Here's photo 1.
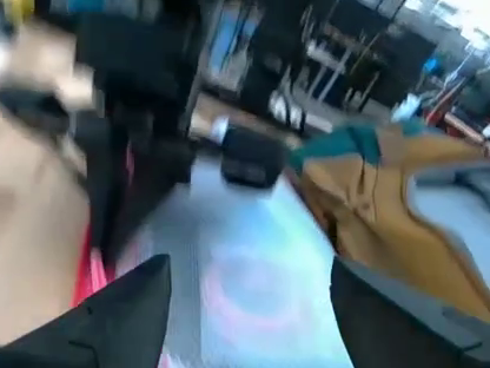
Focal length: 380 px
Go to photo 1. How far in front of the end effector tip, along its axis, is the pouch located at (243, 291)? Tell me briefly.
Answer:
Close to 13.1 centimetres.
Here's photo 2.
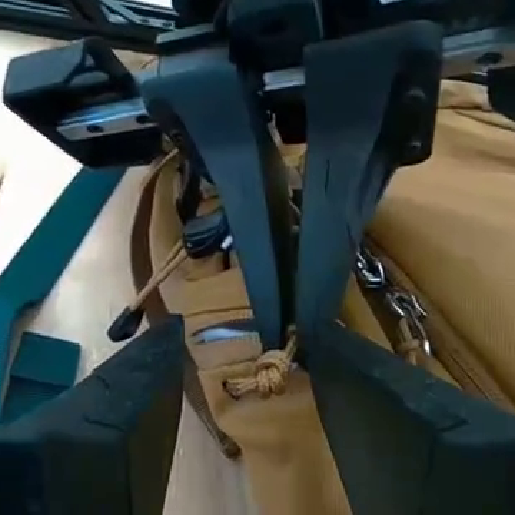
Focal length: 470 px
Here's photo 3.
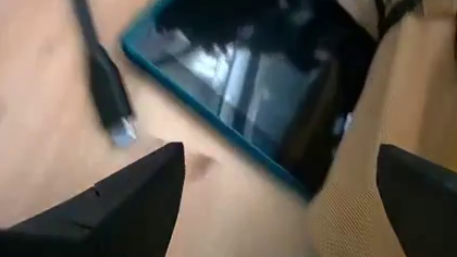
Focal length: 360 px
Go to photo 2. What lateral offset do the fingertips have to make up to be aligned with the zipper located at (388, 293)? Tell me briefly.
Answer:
For the zipper located at (388, 293): 5.3 centimetres right.
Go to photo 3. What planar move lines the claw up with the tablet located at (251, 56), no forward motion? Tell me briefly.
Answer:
Go 1.0 centimetres left and 1.4 centimetres up.
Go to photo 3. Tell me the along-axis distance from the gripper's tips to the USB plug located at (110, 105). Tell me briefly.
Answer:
I'd say 2.9 centimetres.
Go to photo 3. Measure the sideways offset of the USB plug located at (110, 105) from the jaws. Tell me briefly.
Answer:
Probably 6.4 centimetres left.
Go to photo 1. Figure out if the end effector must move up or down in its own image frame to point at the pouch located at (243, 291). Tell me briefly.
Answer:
Direction: down.
